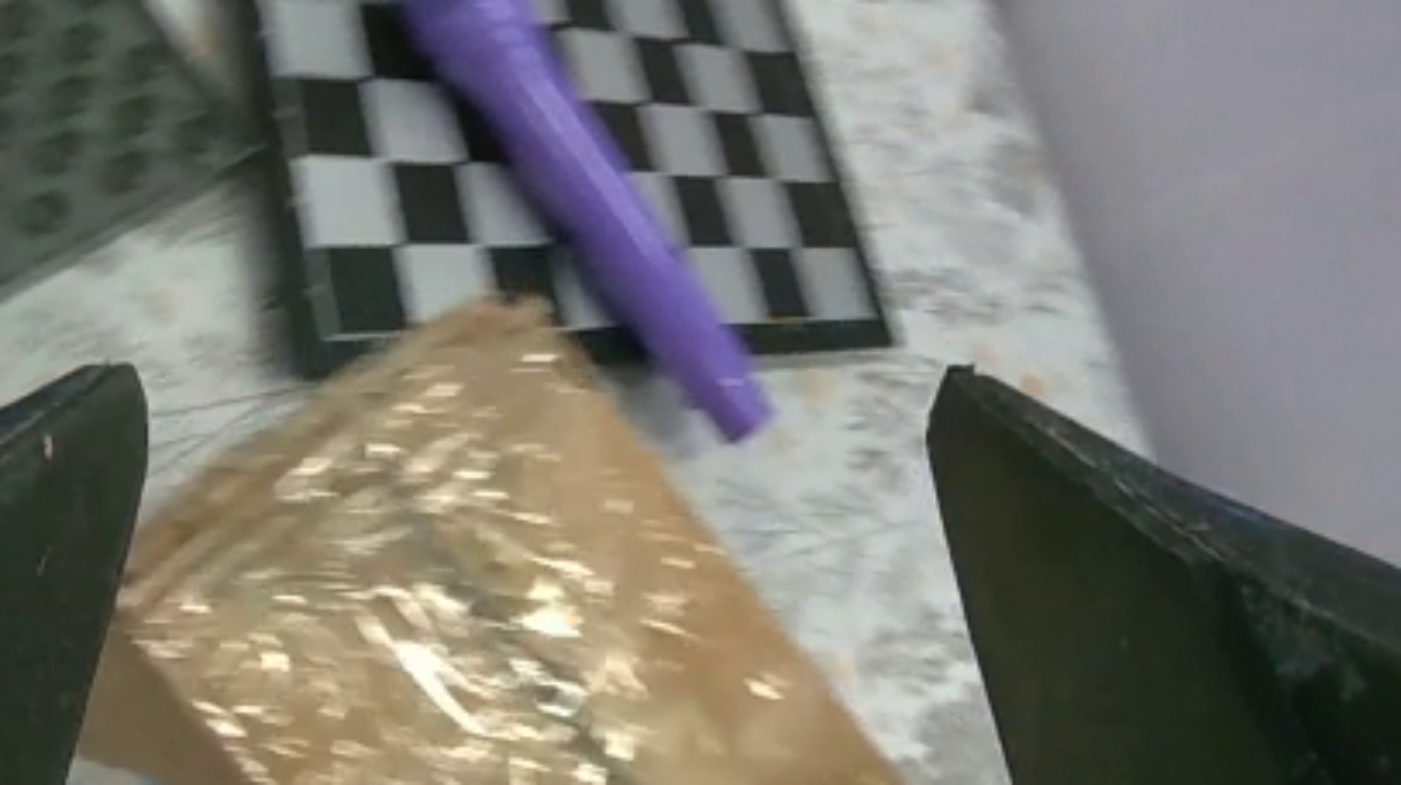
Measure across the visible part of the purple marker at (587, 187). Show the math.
Actual size ~ 3.7 cm
Endpoints: (546, 212), (626, 164)
Size in the image = sqrt((626 - 546)**2 + (212 - 164)**2) = 93 px
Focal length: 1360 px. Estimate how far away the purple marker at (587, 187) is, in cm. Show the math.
Depth = focal length * actual size / size in the image = 1360 * 3.7 / 93 = 54.1 cm
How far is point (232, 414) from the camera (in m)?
0.47
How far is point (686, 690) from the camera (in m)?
0.26
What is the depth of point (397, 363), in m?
0.26
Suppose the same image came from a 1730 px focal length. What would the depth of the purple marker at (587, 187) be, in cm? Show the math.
Depth = focal length * actual size / size in the image = 1730 * 3.7 / 93 = 68.8 cm
